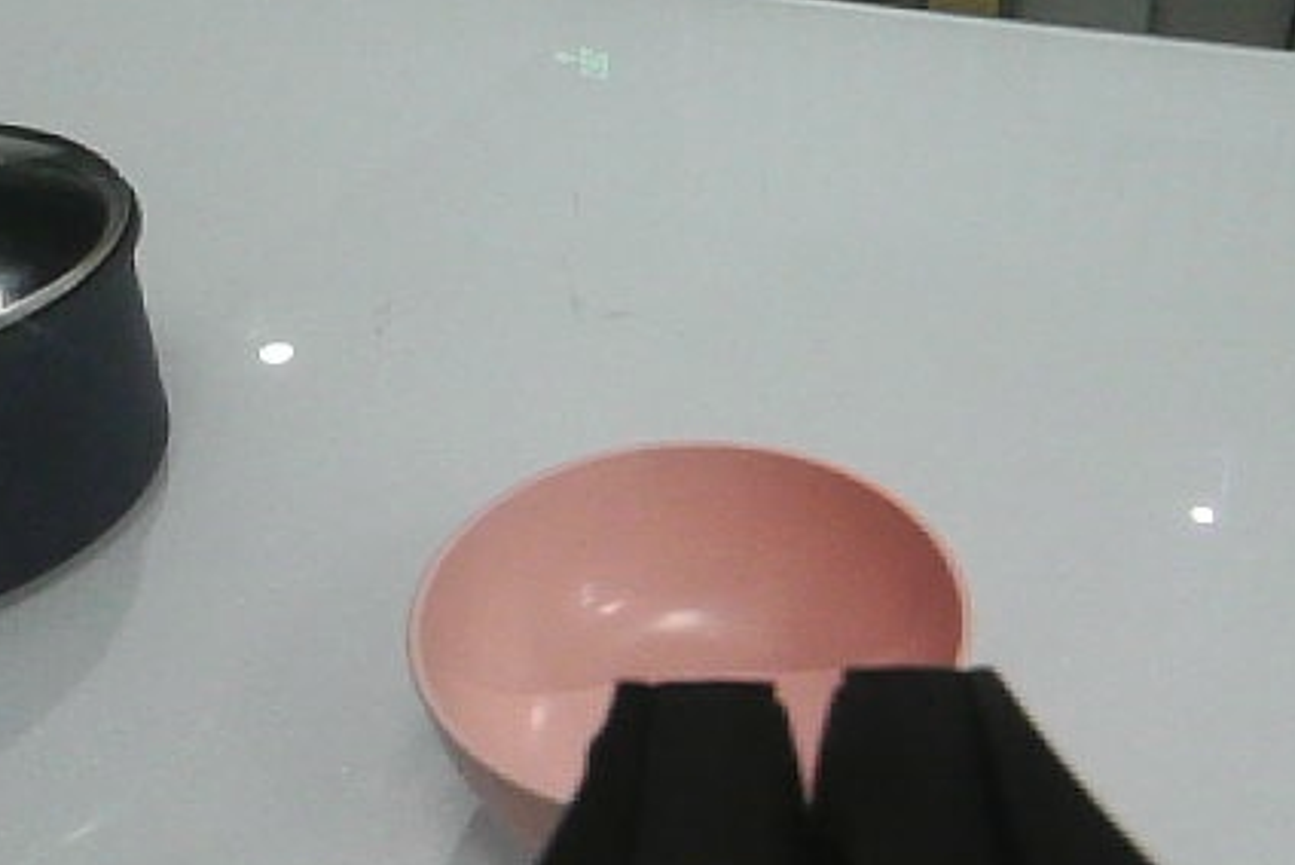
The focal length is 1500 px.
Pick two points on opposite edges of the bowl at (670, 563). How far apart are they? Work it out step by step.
True size ≈ 13.3 cm
Edge pixels: (417, 678), (954, 562)
Size in the image = √((954 − 417)² + (678 − 562)²) = 549 px
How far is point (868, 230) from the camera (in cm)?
65.0
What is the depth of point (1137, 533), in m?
0.48
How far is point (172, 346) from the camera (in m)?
0.56
